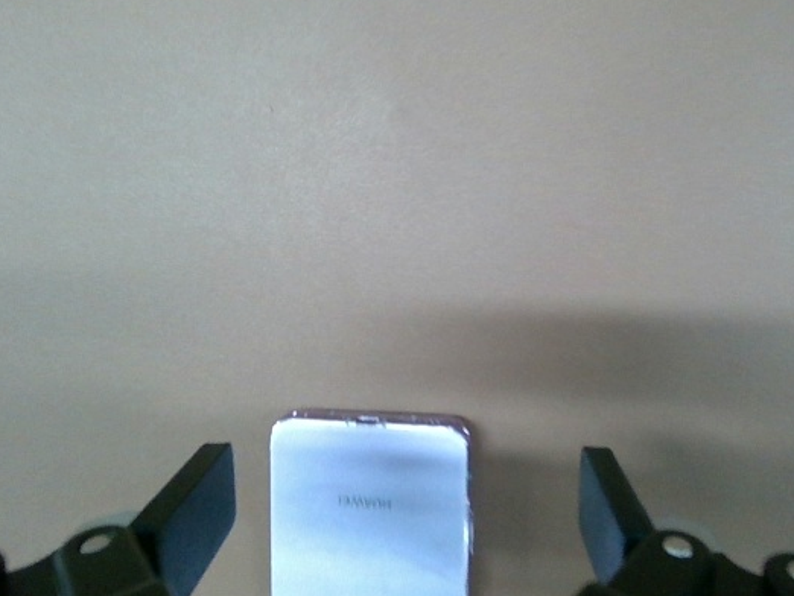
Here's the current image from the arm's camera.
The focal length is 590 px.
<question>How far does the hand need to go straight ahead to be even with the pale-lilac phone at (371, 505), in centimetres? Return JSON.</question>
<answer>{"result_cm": 5.0}</answer>
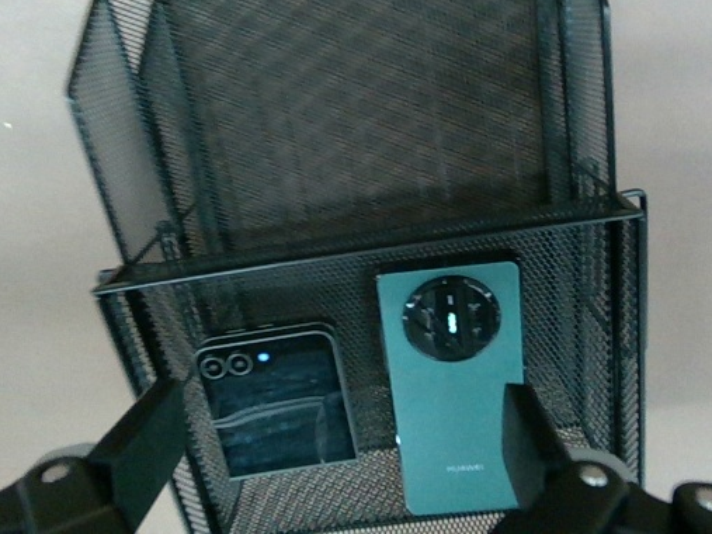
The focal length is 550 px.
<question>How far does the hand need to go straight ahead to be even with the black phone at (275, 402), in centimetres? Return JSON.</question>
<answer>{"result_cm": 10.9}</answer>
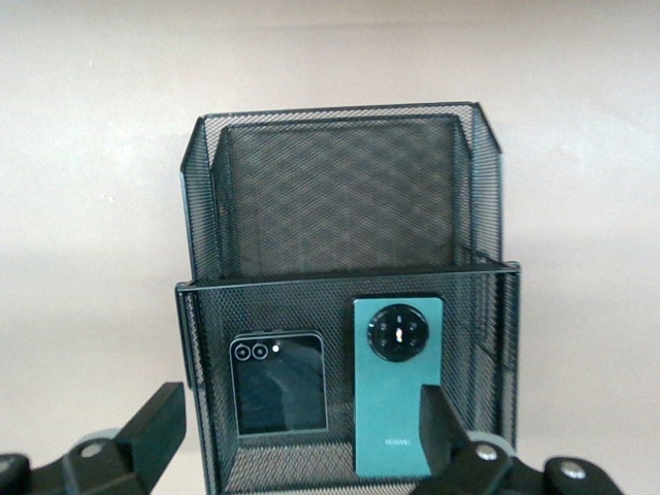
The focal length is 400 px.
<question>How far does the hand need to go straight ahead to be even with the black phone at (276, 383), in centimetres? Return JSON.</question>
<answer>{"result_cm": 14.1}</answer>
